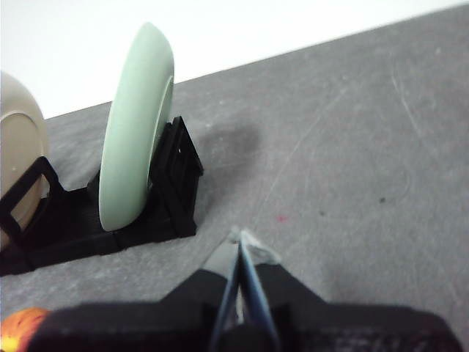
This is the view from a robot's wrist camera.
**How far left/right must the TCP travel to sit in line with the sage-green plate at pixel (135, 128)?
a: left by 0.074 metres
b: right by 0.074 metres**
a

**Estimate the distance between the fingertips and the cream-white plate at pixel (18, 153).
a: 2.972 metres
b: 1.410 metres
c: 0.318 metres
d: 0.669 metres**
c

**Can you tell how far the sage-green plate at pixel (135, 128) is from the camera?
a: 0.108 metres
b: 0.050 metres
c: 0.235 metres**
c

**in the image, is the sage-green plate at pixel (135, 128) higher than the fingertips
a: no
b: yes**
b

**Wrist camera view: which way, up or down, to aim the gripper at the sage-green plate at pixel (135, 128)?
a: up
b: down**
a

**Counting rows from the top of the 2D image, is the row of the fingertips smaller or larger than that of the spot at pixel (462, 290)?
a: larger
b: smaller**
b

